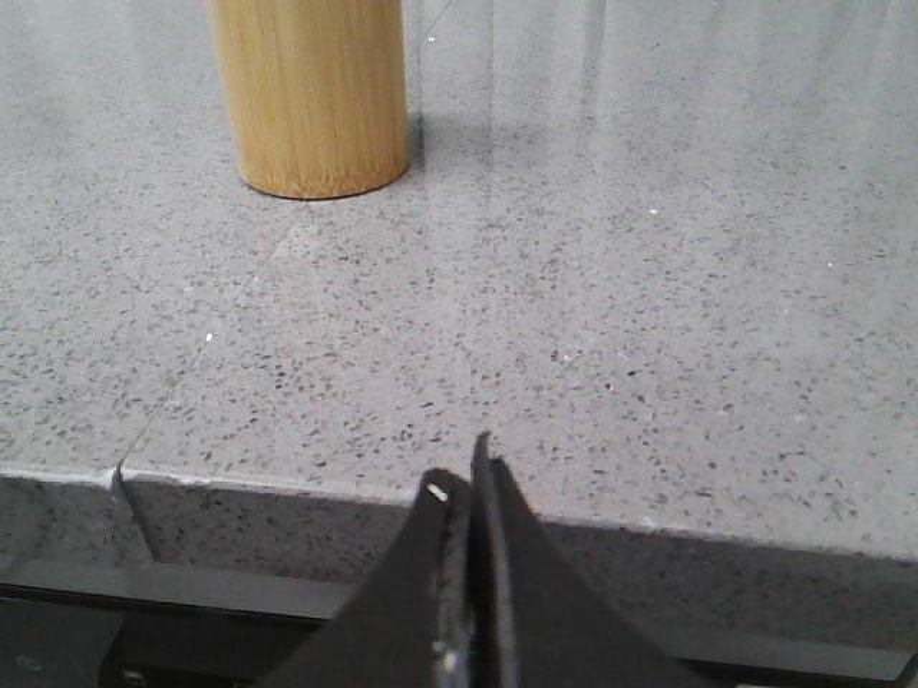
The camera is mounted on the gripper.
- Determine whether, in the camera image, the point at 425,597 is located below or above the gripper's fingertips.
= below
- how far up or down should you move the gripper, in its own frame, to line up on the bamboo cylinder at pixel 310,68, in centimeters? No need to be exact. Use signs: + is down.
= -7
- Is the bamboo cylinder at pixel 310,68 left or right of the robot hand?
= left
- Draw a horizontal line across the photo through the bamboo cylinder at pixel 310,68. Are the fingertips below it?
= yes
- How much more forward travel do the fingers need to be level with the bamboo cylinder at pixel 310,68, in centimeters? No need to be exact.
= 20
